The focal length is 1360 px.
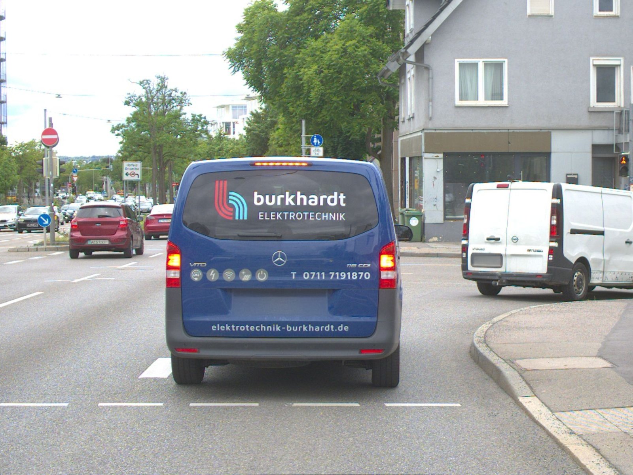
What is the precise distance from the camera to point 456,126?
142 ft

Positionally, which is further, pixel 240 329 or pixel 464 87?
pixel 464 87

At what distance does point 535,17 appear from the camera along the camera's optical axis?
43266 mm

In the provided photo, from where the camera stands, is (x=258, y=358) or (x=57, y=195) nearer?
(x=258, y=358)

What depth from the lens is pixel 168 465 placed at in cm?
800

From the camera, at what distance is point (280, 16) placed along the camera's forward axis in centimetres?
6006

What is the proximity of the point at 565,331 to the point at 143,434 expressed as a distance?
7.26 metres

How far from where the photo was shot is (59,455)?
28.0 ft

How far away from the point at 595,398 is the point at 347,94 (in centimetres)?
4859

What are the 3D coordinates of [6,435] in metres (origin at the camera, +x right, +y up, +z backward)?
(-2.05, -1.30, -9.00)

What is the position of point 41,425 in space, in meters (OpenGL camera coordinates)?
(-1.89, -1.28, -9.35)

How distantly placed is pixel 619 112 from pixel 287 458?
122 ft

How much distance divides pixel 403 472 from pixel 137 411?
2889mm

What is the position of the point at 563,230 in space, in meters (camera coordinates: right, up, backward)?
(3.92, 0.11, -21.48)

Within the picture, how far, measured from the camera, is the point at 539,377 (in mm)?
11149

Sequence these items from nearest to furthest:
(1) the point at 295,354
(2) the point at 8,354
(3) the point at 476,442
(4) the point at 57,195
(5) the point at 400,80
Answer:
(3) the point at 476,442 < (1) the point at 295,354 < (2) the point at 8,354 < (4) the point at 57,195 < (5) the point at 400,80

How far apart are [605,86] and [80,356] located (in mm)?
32691

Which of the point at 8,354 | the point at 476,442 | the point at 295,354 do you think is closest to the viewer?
the point at 476,442

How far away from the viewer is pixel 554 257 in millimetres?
21473

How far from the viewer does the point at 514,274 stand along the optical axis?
21.9m

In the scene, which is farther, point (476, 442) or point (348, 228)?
point (348, 228)

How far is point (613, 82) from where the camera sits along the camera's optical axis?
4361 centimetres

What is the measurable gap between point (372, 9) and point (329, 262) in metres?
50.4
